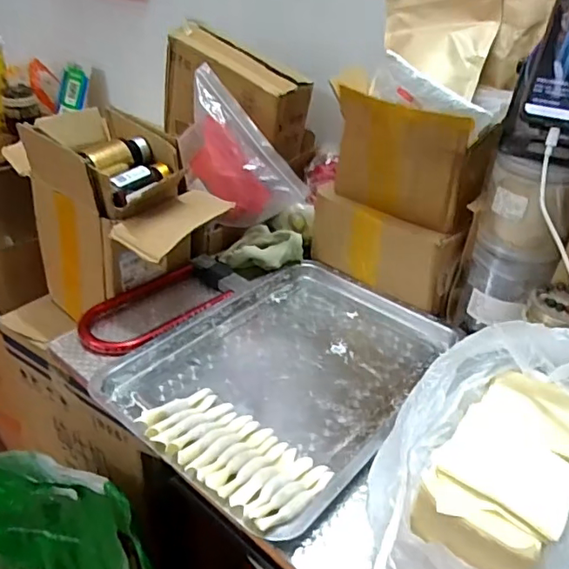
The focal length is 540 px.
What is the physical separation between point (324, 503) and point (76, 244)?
1.599 feet

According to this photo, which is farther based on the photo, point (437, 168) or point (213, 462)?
point (437, 168)

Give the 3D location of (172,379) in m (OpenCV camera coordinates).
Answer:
(-0.127, 0.108, 0.617)

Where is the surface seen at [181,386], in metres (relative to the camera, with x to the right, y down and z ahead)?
(-0.117, 0.116, 0.617)

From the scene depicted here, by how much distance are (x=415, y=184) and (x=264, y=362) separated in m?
0.289

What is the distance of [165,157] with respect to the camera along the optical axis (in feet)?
2.404

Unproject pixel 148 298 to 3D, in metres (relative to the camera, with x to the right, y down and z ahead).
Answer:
(-0.190, 0.020, 0.758)

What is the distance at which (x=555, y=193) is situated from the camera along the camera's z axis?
58.9 cm

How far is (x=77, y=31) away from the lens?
1364 mm

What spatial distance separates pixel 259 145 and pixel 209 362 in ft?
1.015

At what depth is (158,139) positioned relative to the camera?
28.92 inches

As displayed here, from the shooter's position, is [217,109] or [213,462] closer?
[213,462]

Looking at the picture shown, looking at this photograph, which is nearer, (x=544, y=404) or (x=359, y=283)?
(x=544, y=404)

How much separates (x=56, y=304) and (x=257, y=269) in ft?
1.062

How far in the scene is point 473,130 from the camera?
1.993ft

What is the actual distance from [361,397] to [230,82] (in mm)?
507

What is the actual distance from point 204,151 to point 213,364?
0.330 meters

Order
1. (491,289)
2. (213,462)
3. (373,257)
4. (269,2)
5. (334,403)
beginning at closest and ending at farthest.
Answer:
1. (213,462)
2. (334,403)
3. (491,289)
4. (373,257)
5. (269,2)

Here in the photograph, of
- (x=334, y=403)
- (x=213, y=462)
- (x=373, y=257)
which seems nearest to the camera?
(x=213, y=462)

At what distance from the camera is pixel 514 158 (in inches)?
23.46

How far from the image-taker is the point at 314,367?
65.5 centimetres

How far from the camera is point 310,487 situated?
496 millimetres

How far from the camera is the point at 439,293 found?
72.2 centimetres
